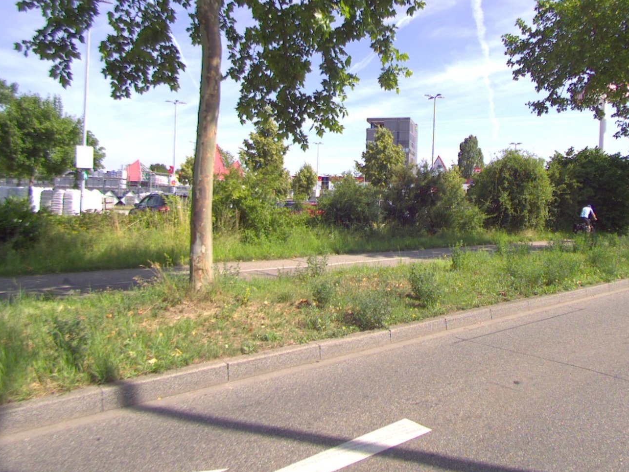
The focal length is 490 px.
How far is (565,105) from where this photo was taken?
1667 centimetres

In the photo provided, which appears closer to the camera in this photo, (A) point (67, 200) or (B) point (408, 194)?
(B) point (408, 194)

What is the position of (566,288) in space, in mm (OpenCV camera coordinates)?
(4389, 887, 8167)

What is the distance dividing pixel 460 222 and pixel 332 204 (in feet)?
23.1

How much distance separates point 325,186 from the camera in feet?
58.3

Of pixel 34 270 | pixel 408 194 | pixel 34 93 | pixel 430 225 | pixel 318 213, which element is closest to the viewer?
pixel 34 270

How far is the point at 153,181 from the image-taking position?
65.3 m

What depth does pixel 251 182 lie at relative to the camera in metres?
15.6

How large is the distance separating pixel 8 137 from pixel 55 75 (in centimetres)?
2534

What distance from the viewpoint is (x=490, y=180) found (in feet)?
73.8

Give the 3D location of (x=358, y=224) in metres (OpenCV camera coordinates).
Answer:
(1.61, -0.38, 17.43)

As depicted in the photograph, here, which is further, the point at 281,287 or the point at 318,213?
the point at 318,213

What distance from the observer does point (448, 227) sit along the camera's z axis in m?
20.7

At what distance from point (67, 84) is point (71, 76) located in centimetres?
15

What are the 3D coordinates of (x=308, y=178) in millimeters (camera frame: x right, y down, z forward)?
(-530, -5928, 52485)

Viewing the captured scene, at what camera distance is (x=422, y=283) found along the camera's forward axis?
6.76m

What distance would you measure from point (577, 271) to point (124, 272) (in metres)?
9.51

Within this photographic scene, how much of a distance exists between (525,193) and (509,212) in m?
1.20

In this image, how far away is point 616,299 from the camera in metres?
8.07

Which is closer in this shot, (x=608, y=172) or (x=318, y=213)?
(x=318, y=213)

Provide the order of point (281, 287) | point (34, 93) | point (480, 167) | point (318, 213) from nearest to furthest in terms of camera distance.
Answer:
point (281, 287)
point (318, 213)
point (480, 167)
point (34, 93)

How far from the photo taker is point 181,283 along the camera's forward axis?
6367mm

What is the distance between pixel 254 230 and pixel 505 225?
13.9 m
